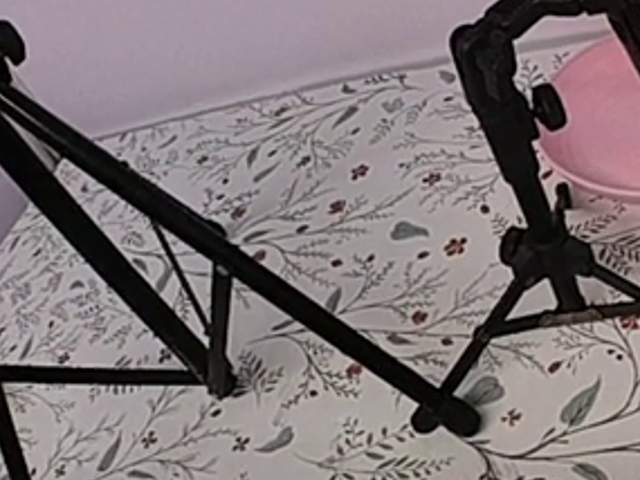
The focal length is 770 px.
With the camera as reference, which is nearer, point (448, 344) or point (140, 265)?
point (448, 344)

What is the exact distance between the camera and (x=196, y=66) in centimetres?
83.9

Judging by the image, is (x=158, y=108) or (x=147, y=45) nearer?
(x=147, y=45)

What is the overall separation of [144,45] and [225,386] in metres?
0.493

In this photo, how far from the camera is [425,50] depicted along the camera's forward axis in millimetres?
717

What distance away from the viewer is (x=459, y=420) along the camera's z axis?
0.397m

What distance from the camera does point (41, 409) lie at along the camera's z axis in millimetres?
610

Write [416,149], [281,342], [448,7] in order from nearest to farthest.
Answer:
[281,342] < [416,149] < [448,7]

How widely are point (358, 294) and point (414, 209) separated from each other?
0.082m

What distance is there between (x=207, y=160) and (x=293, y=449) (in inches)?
15.28

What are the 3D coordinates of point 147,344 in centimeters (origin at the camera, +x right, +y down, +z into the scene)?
(-13.9, 8.3, 60.0)

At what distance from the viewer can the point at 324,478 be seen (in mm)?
428

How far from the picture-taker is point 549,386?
39.9 centimetres

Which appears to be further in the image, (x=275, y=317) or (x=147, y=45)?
(x=147, y=45)

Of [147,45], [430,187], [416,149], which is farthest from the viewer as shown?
[147,45]

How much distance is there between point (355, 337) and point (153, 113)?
2.037 feet

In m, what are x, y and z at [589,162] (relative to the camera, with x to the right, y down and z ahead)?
(0.182, -0.054, 0.497)

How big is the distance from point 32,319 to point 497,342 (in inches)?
19.10

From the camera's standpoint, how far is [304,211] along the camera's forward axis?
0.625 metres

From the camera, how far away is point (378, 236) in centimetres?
55.8

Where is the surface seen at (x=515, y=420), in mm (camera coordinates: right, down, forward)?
(105, 97, 395)

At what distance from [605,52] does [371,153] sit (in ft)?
0.686

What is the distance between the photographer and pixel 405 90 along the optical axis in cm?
68.5
